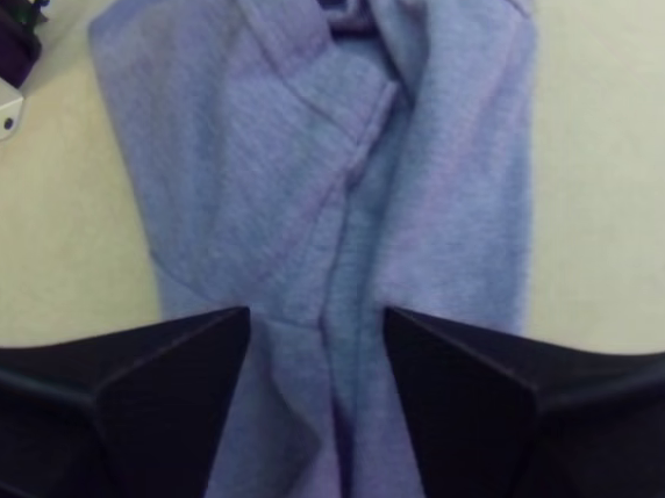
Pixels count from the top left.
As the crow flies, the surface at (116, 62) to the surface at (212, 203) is 0.104 metres.
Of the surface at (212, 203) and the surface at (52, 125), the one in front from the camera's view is the surface at (212, 203).
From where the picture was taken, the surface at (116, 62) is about 0.157 metres away.
